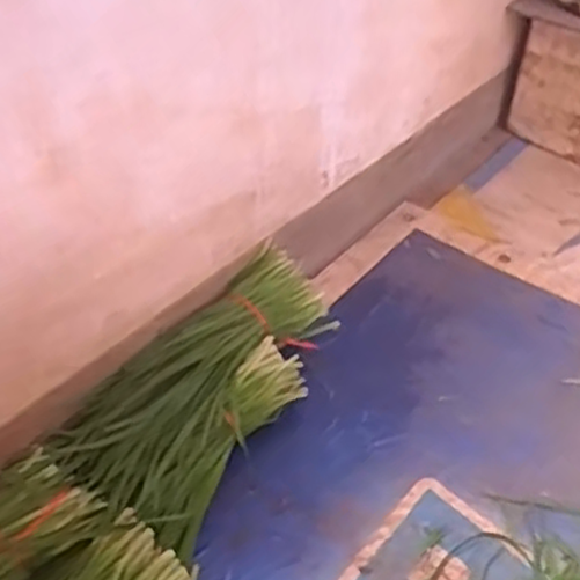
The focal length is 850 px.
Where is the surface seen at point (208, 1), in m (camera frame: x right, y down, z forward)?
(-0.092, -0.327, 0.959)

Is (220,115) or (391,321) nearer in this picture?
(220,115)

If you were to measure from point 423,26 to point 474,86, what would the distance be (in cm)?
32.5

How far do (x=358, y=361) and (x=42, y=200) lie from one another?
0.561 m

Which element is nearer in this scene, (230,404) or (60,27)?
(60,27)

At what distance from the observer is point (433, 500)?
1.104 meters

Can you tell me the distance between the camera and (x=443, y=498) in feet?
3.618

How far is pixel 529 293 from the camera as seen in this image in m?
1.457

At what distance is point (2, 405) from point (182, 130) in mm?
388

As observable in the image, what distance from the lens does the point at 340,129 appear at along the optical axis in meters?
1.341

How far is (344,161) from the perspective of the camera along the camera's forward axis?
139.1 cm

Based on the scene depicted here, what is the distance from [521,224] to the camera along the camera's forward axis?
1.622 meters

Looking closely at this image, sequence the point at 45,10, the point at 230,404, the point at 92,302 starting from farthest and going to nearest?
1. the point at 230,404
2. the point at 92,302
3. the point at 45,10

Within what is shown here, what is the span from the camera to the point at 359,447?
1.179 meters

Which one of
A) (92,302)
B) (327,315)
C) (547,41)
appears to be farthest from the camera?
(547,41)

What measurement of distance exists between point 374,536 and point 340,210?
60.1 cm

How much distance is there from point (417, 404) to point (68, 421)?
1.601 ft

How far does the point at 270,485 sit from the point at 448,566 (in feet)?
0.810

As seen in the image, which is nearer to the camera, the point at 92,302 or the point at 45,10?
the point at 45,10

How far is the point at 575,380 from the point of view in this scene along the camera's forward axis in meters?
1.296

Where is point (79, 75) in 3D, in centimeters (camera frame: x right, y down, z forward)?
(-20.5, -20.8, 82.7)

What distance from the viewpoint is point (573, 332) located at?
1379mm

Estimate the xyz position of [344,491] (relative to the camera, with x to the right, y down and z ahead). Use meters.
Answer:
(0.072, 0.266, 1.116)
